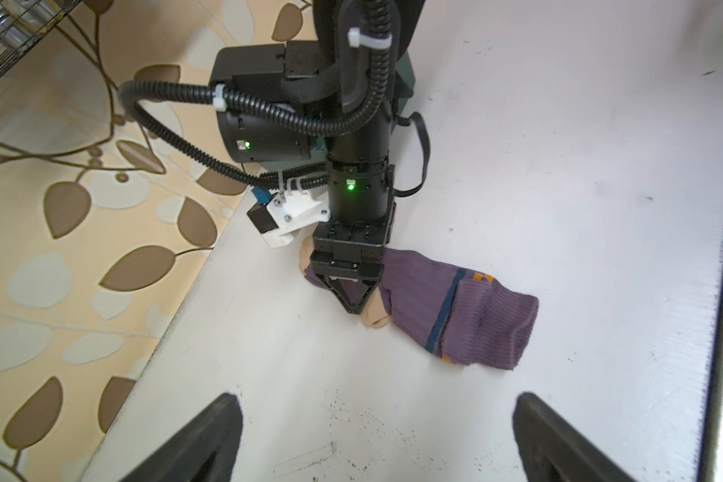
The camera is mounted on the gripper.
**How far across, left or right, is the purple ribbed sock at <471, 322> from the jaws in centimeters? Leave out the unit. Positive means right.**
9.2

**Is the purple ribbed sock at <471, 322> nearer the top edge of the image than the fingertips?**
yes

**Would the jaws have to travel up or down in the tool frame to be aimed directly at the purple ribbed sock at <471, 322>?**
down

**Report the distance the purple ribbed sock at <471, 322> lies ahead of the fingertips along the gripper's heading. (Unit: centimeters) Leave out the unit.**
14.8

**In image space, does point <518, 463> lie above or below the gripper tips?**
below

